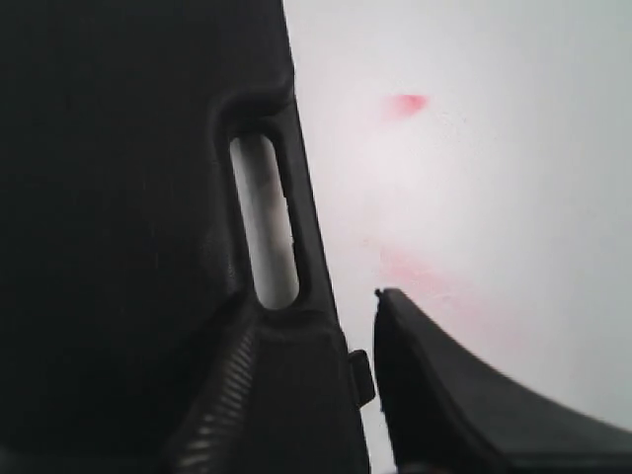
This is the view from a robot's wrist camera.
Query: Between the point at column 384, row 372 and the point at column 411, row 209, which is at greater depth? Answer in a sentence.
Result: It would be the point at column 411, row 209.
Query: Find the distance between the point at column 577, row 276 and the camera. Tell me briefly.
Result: 30.4 cm or so.
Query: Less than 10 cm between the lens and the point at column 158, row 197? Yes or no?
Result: No
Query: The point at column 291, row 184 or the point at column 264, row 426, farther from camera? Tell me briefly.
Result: the point at column 291, row 184
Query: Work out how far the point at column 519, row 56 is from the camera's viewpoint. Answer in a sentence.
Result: The depth is 31.1 cm.
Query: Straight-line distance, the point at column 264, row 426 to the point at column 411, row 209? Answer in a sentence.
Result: That's roughly 14.7 cm.
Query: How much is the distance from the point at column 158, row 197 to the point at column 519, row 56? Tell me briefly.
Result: Just about 24.0 cm.
